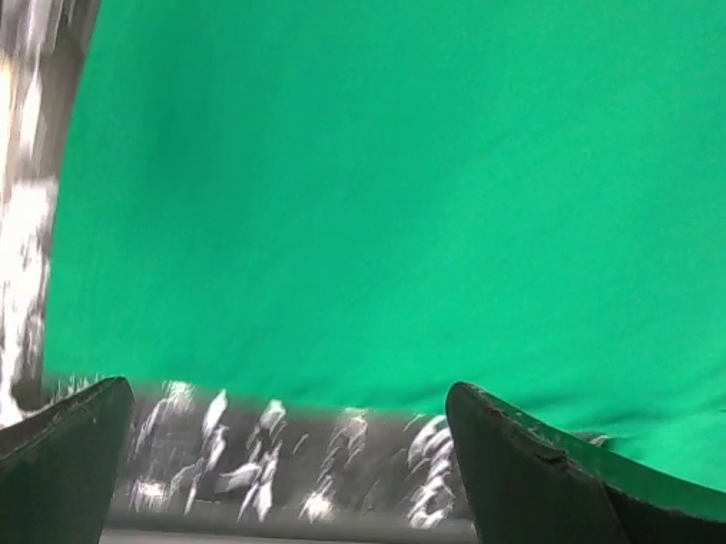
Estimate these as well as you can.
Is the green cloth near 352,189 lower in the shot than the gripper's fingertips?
no
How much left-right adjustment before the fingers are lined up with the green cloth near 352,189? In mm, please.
right: 28 mm
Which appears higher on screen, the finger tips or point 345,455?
the finger tips
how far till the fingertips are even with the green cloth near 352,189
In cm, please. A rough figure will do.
14 cm
